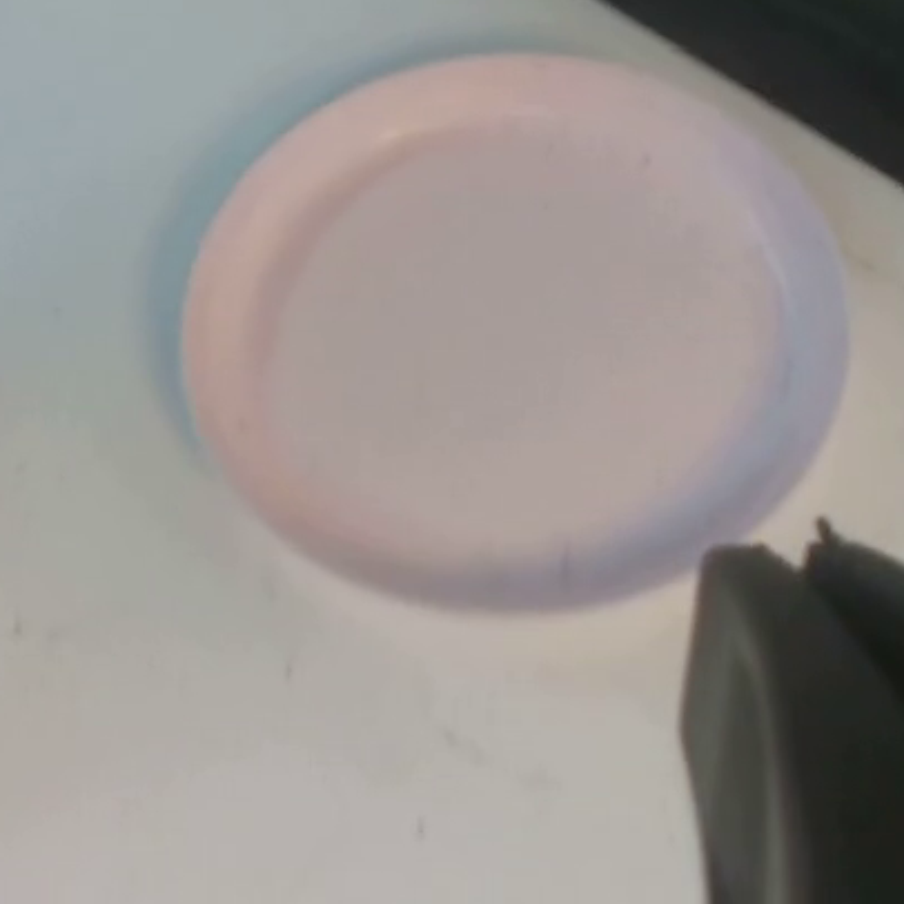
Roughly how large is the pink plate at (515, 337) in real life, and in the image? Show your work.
Physical size ~ 18.9 cm
Edges: (183, 331), (844, 331)
Apparent size = 844 - 183 = 661 px
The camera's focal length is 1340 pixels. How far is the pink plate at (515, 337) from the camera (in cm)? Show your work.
Depth = focal length * physical size / apparent size = 1340 * 18.9 / 661 = 38.3 cm
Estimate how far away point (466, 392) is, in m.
0.40
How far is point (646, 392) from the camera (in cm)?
38.4
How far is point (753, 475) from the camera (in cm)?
36.4
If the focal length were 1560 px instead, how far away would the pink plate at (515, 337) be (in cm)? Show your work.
Depth = focal length * physical size / apparent size = 1560 * 18.9 / 661 = 44.6 cm
